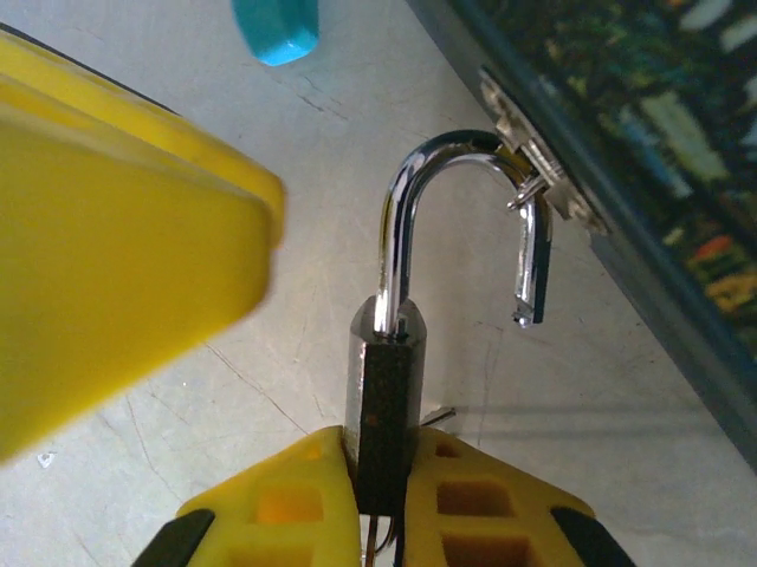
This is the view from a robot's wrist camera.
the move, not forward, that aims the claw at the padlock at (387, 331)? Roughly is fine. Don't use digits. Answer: Right: zero centimetres, up: three centimetres
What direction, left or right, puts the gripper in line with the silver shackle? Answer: Right
